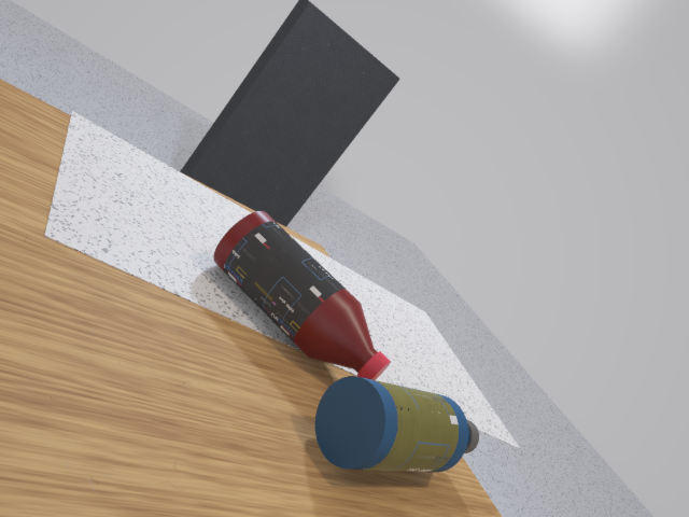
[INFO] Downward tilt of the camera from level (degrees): 14
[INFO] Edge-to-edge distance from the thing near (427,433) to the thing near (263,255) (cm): 2.2
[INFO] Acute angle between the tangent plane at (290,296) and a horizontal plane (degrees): 81
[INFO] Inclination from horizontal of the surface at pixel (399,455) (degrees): 83
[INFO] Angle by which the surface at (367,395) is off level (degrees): 90
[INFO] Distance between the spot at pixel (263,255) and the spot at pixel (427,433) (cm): 20.7
